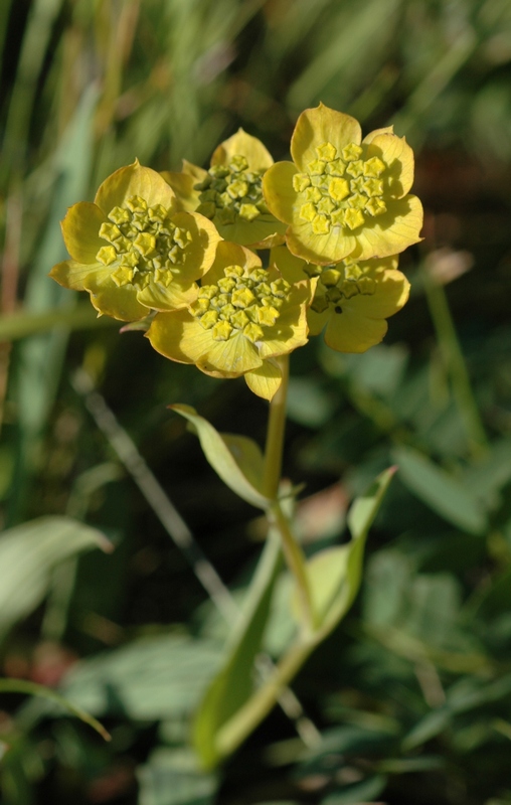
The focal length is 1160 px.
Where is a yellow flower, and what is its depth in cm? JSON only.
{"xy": [135, 247], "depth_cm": 11.6}
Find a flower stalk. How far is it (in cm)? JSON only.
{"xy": [272, 494], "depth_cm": 12.6}
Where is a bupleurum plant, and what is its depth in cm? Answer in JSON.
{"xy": [257, 335], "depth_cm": 11.4}
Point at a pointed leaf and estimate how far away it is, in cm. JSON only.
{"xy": [238, 658], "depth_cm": 14.2}
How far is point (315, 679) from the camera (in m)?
0.167
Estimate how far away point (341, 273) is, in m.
0.119
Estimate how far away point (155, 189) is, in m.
0.118
